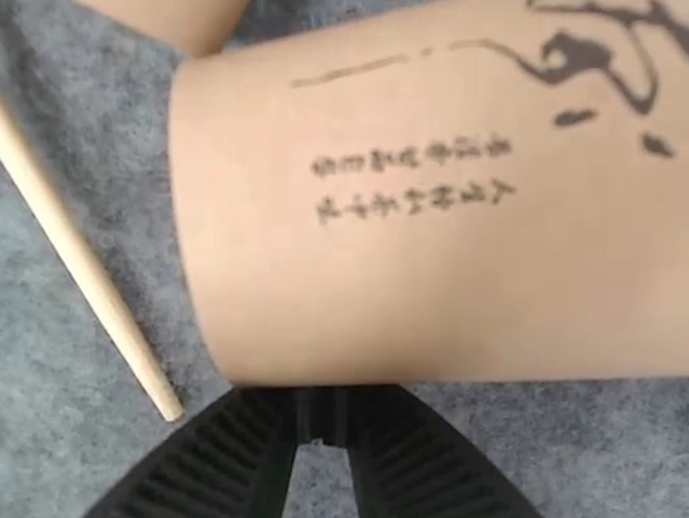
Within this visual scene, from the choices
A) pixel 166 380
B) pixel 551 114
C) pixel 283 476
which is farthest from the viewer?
pixel 166 380

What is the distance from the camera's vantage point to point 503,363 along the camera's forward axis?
0.09 metres

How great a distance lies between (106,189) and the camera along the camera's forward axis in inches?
4.86

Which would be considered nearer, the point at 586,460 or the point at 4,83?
the point at 4,83

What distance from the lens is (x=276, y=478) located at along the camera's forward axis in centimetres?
10.2

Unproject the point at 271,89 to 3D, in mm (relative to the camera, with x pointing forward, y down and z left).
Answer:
(83, -23, 10)

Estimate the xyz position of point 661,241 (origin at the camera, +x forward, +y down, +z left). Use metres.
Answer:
(0.072, -0.002, -0.038)

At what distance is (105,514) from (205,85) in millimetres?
61

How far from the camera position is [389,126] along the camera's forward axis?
7.7 cm

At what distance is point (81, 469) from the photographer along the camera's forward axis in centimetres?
13.0

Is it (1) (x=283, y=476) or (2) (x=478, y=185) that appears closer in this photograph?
(2) (x=478, y=185)

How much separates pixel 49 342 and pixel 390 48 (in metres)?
0.09

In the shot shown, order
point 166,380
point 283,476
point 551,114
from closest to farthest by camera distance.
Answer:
point 551,114 < point 283,476 < point 166,380

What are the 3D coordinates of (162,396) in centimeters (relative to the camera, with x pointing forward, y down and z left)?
(12.7, 2.9, 3.8)

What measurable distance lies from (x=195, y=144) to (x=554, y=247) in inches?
1.97

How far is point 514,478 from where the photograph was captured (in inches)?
5.67

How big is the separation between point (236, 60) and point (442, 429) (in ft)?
0.22

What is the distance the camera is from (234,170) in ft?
0.27

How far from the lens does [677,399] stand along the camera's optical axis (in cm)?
14.4

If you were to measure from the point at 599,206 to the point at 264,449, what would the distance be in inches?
2.46

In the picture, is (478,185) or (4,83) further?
(4,83)

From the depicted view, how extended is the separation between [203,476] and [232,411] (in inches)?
0.63

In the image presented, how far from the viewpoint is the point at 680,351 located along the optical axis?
0.258 feet
